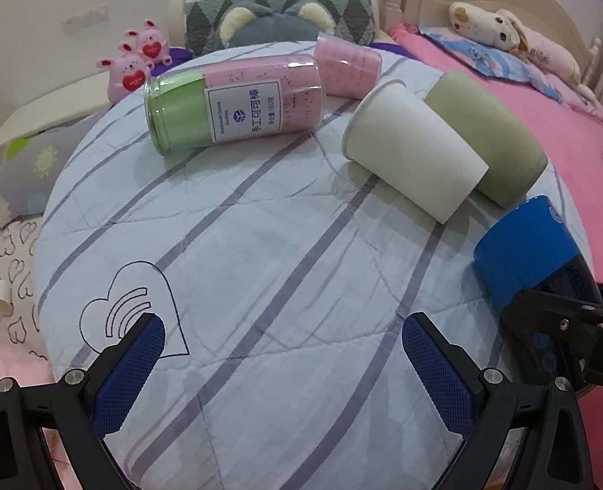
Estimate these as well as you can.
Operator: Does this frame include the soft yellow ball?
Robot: nope
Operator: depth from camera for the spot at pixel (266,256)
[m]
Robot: 0.165 m
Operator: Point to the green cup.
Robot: (487,137)
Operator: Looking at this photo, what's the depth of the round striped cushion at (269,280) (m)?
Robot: 0.156 m
